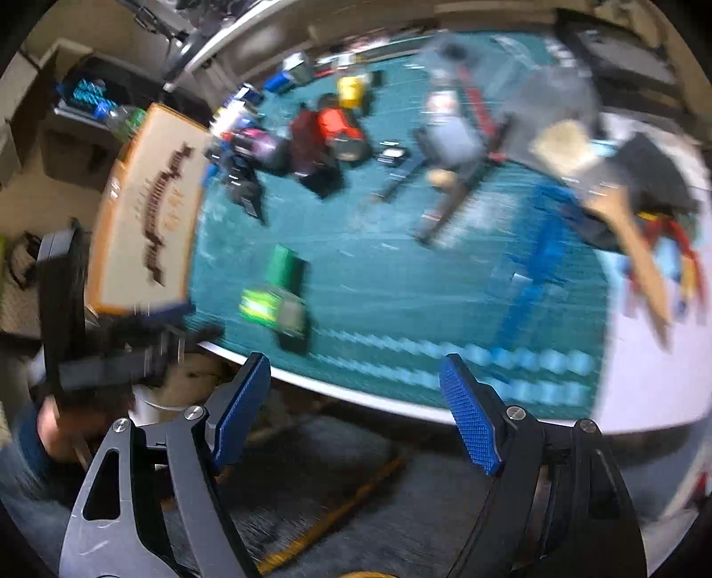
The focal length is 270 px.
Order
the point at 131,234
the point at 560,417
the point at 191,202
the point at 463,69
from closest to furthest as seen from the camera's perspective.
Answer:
the point at 560,417 → the point at 463,69 → the point at 131,234 → the point at 191,202

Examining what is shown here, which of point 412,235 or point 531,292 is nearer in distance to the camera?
point 531,292

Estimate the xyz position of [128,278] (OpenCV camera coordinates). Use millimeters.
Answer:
(-313, -11, 287)

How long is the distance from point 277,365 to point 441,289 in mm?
184

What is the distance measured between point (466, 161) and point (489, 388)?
18.9 centimetres

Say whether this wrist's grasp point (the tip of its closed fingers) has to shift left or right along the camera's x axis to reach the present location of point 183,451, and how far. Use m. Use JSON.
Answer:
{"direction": "left", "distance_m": 0.048}

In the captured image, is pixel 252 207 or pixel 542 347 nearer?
pixel 542 347

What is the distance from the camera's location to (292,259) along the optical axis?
0.266m

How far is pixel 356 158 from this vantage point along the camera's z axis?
259 millimetres

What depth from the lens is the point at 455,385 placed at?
3.87 inches

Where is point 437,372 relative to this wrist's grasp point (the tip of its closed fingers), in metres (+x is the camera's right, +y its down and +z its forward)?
(0.065, 0.032, 0.073)

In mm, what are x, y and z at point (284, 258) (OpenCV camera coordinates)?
(-67, -26, 258)

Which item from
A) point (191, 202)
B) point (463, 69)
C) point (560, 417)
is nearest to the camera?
point (560, 417)

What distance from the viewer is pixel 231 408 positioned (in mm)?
77

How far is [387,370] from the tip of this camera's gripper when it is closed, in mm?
102

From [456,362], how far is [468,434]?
0.109 ft

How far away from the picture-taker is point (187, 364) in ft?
3.849

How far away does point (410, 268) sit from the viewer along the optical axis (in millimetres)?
224

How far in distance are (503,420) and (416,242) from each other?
174 mm

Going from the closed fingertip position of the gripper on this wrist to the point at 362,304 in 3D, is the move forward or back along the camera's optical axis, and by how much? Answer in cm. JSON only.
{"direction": "forward", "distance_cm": 11.1}

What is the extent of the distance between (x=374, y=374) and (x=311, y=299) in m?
0.094

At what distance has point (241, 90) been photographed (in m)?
0.342

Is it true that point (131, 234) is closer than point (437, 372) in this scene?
No

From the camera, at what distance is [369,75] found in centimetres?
25.2

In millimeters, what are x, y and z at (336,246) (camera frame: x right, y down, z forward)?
(-17, -38, 261)

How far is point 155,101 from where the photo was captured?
373mm

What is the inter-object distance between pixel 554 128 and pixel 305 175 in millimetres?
237
